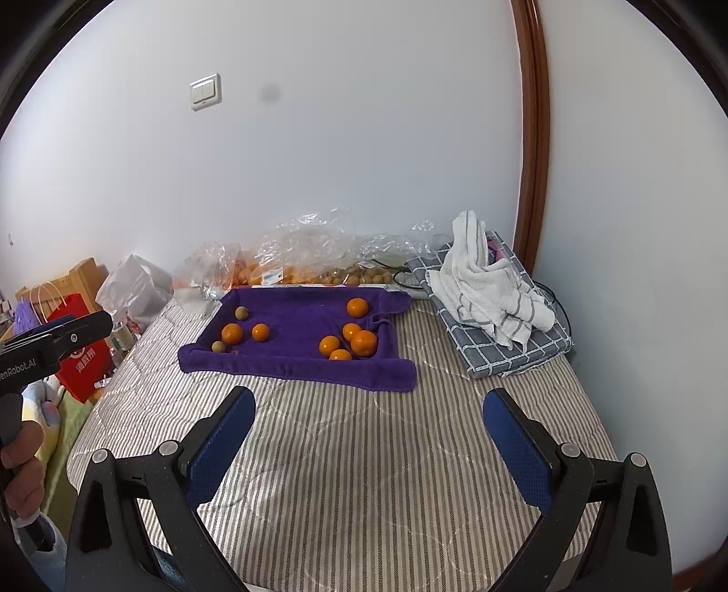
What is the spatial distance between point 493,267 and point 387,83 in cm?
46.5

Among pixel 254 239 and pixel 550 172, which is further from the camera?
pixel 254 239

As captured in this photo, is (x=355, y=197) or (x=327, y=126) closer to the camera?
(x=327, y=126)

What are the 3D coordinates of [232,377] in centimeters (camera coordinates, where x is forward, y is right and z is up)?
(41.7, -22.8, -11.3)

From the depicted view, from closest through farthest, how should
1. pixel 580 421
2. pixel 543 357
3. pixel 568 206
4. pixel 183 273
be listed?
pixel 580 421 < pixel 543 357 < pixel 568 206 < pixel 183 273

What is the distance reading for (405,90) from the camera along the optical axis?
1.582 feet

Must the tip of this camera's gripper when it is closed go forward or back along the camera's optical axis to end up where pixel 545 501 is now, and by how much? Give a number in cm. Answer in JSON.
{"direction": "back", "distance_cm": 7.4}

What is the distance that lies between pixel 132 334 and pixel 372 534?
0.78m

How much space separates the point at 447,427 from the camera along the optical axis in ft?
1.11

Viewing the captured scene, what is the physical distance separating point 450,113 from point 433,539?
2.496ft

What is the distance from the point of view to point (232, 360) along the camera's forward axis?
0.41 metres

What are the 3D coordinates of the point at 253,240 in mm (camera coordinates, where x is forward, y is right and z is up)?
(681, -308, 182)

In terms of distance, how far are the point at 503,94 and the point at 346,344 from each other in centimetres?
68.0

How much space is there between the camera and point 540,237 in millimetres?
613

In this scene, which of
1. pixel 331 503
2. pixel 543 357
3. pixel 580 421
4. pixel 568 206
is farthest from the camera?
pixel 568 206

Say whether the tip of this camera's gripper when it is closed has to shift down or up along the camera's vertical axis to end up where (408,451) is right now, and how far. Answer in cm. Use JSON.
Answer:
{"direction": "down", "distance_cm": 13.7}

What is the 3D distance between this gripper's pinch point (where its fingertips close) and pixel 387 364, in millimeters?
264

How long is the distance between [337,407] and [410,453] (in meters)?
0.12

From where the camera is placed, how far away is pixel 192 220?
63.9cm

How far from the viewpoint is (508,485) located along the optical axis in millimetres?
255

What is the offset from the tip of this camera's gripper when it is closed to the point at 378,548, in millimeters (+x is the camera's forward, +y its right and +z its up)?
(83, 8, -210)

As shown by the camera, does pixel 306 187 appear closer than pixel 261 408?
No

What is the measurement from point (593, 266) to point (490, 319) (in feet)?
0.88

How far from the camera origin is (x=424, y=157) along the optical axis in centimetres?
57.4

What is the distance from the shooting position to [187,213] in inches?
24.72

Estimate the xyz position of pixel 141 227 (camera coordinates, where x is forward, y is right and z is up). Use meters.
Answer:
(0.636, -0.718, 0.257)

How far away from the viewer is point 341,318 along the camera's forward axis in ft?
1.73
